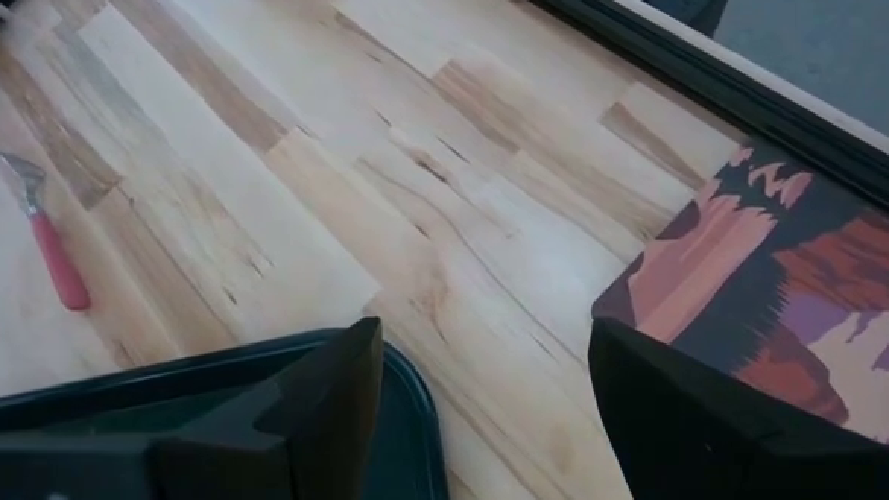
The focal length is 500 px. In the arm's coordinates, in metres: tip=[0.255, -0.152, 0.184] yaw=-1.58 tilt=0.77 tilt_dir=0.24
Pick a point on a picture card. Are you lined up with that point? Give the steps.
Picture card: at (772, 297)
Spot straight below the gripper: (539, 414)
Gap right in the picture ≈ 0.131 m
Gap up in the picture ≈ 0.059 m
Picture right, in the arm's axes = (cos(yaw), sin(yaw)) = (cos(-1.58), sin(-1.58)) = (-0.009, -1.000)
Picture up, in the arm's axes = (-sin(yaw), cos(yaw)) = (1.000, -0.009)
Move = gap right × picture right + gap up × picture up = 0.131 × (-0.009, -1.000) + 0.059 × (1.000, -0.009) = (0.058, -0.132) m
New position = tip + move = (0.255, -0.152) + (0.058, -0.132) = (0.313, -0.284) m
Length of the move = √(0.058² + (-0.132)²) = 0.144 m
Lined up (within 0.02 m)? 0.144 ≥ 0.02, so no
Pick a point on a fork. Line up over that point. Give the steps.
Fork: at (43, 228)
Spot straight below the gripper: (539, 414)
Gap right in the picture ≈ -0.388 m
Gap up in the picture ≈ 0.148 m
Picture right, in the arm's axes = (cos(yaw), sin(yaw)) = (cos(-1.58), sin(-1.58)) = (-0.009, -1.000)
Picture up, in the arm's axes = (-sin(yaw), cos(yaw)) = (1.000, -0.009)
Move = gap right × picture right + gap up × picture up = -0.388 × (-0.009, -1.000) + 0.148 × (1.000, -0.009) = (0.151, 0.387) m
New position = tip + move = (0.255, -0.152) + (0.151, 0.387) = (0.406, 0.235) m
Length of the move = √(0.151² + 0.387²) = 0.415 m
Lined up already (within 0.02 m)? 0.415 ≥ 0.02, so no
